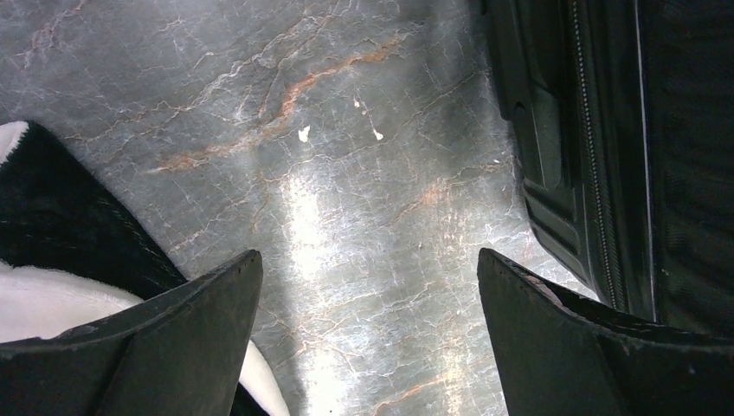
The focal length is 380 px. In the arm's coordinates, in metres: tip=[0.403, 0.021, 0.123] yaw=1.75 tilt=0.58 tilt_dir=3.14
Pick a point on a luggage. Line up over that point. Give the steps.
Luggage: pixel (613, 69)
Going straight down, the gripper lands at: (350, 185)
Gap right in the picture ≈ 0.085 m
Gap up in the picture ≈ 0.069 m
Picture right, in the arm's axes = (cos(yaw), sin(yaw)) = (cos(1.75), sin(1.75)) = (-0.178, 0.984)
Picture up, in the arm's axes = (-sin(yaw), cos(yaw)) = (-0.984, -0.178)
Move = gap right · picture right + gap up · picture up = 0.085 · (-0.178, 0.984) + 0.069 · (-0.984, -0.178) = (-0.083, 0.071) m
Goal = tip + move = (0.403, 0.021) + (-0.083, 0.071) = (0.320, 0.092) m
Length of the move = √((-0.083)² + 0.071²) = 0.109 m
Lined up before moving (within 0.02 m)? 0.109 ≥ 0.02, so no
